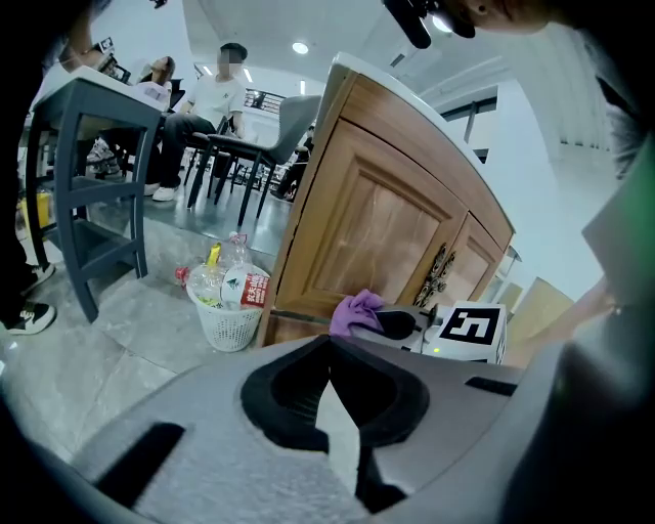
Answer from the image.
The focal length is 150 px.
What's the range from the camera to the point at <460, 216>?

0.228 metres

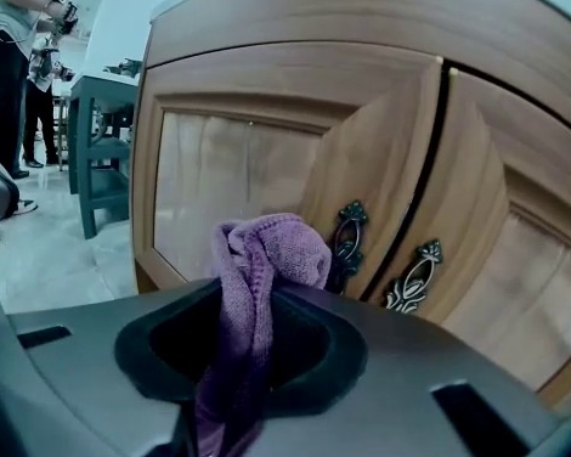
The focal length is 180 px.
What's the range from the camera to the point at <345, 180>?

0.091 metres

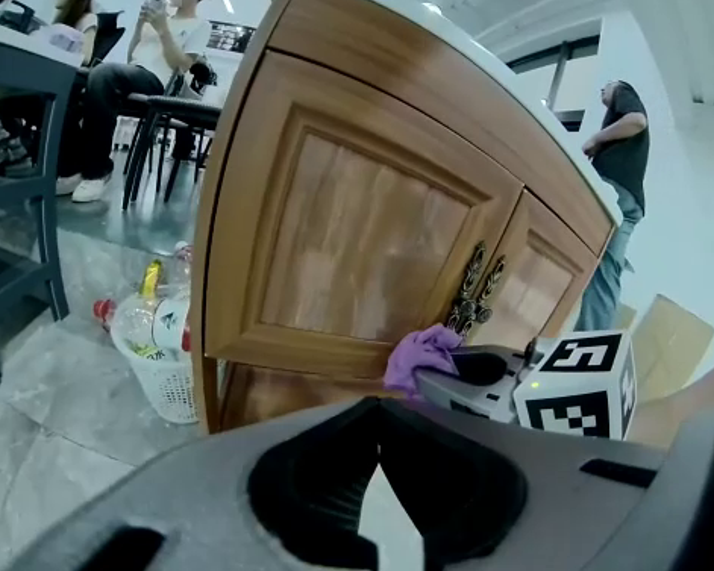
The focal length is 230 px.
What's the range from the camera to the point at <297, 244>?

0.199 metres

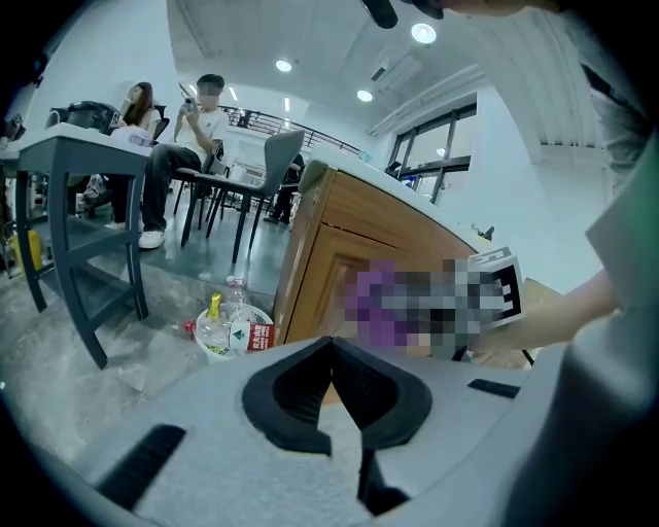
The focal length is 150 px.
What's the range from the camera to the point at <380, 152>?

4.990 metres

